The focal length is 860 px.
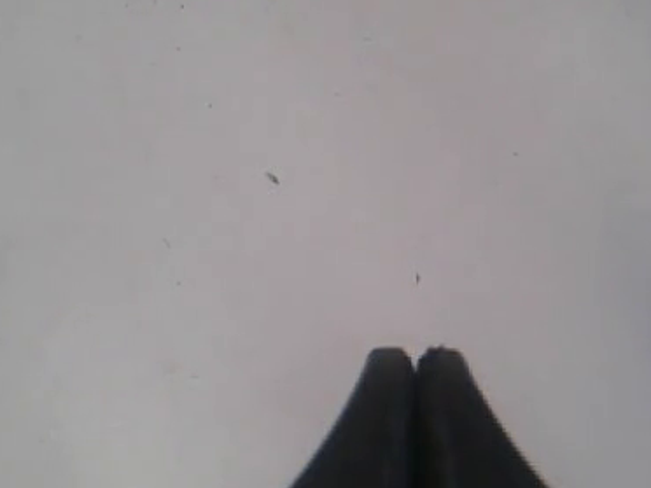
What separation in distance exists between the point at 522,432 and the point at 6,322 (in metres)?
0.17

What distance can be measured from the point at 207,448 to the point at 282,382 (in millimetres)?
30

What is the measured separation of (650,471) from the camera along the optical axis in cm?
25.3

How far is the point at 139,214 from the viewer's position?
0.30 m

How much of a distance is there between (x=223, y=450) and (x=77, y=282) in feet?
0.24

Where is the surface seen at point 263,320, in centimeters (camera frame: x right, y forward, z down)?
(-2.0, 28.3, 2.5)

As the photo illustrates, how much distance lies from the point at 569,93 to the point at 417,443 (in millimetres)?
213

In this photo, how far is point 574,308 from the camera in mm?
266

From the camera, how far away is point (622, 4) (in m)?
0.28

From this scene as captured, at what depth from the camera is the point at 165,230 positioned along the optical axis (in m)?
0.29

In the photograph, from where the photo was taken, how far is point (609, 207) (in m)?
0.27

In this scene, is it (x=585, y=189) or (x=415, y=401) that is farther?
(x=585, y=189)

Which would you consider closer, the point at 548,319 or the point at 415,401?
the point at 415,401

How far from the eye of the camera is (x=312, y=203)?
0.29 m

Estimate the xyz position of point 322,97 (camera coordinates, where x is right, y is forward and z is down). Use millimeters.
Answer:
(-1, 295, -51)

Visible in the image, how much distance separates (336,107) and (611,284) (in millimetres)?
108

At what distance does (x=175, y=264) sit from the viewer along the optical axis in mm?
291

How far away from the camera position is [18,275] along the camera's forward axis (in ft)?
0.98

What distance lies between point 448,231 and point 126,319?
108mm

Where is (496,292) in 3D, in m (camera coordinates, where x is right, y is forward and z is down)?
(0.054, 0.272, 0.016)
